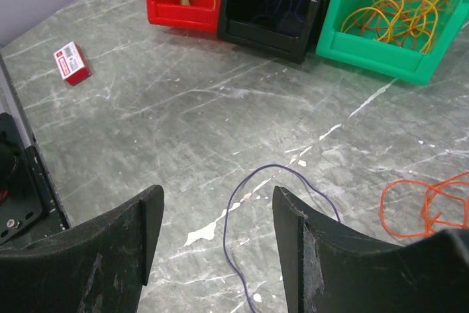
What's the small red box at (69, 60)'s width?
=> 42 mm
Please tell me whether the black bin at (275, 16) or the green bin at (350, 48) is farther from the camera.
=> the black bin
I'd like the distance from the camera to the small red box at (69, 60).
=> 436 mm
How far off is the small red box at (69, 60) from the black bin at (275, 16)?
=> 314 mm
